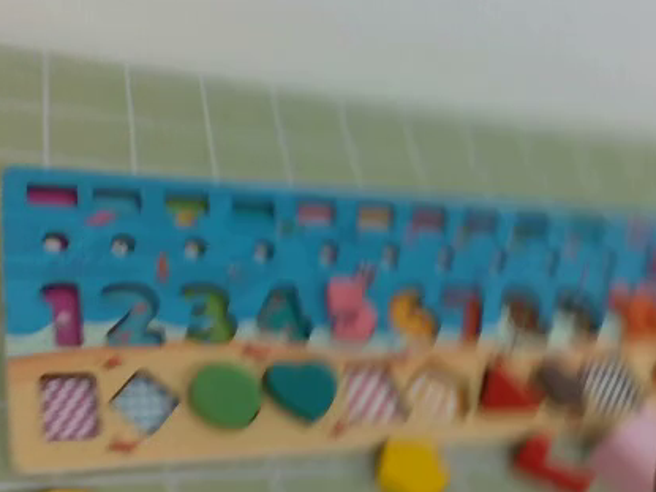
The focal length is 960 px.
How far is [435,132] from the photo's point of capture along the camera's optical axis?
2.217 feet

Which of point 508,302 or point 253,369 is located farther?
point 508,302

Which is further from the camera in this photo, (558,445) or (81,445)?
(558,445)

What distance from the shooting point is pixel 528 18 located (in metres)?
0.66

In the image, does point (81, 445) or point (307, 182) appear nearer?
point (81, 445)

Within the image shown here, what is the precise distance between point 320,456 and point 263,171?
0.637 feet

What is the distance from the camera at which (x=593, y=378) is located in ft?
1.82

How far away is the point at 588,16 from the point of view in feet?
2.20

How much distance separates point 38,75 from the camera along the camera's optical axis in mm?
569

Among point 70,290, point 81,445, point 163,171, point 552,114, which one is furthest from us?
point 552,114

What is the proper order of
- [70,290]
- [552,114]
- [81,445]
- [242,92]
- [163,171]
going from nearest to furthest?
[81,445] → [70,290] → [163,171] → [242,92] → [552,114]

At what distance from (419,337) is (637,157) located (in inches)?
12.66

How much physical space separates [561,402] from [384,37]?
0.27 meters

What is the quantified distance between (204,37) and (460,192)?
193 millimetres

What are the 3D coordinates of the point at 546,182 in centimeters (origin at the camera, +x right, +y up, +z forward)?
(15.6, 4.5, 68.3)

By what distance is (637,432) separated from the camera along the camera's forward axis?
490mm

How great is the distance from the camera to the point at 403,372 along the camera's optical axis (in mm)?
504

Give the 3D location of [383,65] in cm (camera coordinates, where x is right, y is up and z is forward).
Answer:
(3.8, 12.4, 66.0)

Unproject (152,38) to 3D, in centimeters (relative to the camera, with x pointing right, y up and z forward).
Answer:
(-10.8, 12.8, 60.2)

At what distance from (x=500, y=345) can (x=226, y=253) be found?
6.44 inches

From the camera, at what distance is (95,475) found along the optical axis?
0.41 metres

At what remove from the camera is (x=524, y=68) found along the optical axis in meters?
0.69
